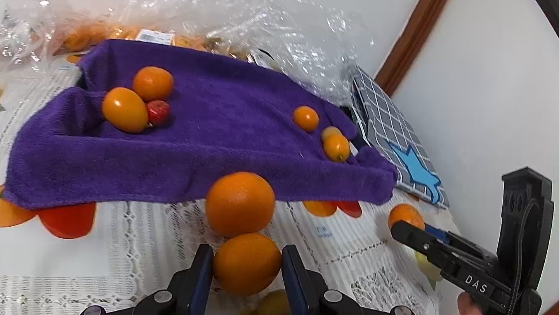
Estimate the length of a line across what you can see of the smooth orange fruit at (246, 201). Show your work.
Actual size ≈ 4.1 cm
Edges: (205, 209), (274, 196)
Size in pixels = √((274 - 205)² + (209 - 196)²) = 70 px
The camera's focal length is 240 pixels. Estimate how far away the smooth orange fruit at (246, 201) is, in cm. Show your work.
Distance from the camera = focal length · actual size / size in pixels = 240 · 4.1 / 70 = 14.1 cm
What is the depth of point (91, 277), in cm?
9.8
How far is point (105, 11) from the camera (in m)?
0.26
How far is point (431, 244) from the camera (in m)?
0.15
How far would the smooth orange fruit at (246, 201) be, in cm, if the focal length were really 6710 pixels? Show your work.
Distance from the camera = focal length · actual size / size in pixels = 6710 · 4.1 / 70 = 393.0 cm
